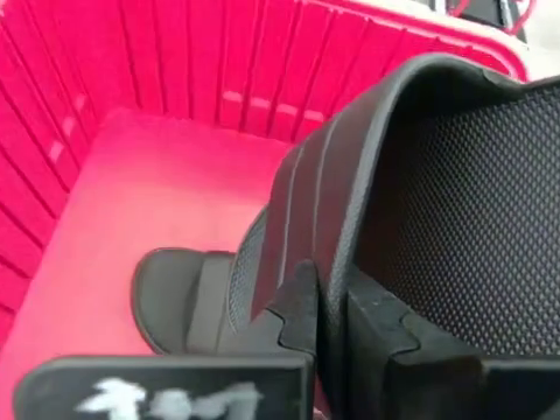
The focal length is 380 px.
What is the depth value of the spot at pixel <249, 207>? 43.2 cm
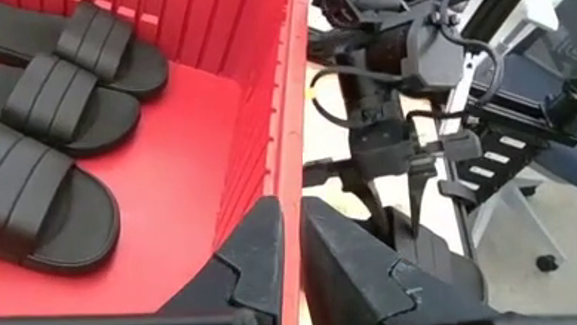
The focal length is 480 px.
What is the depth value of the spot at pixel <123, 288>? 43.4 cm
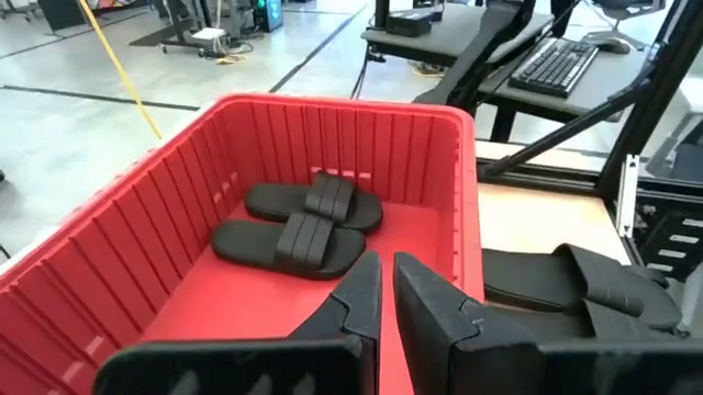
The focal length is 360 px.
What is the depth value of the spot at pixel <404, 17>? 114.6 cm
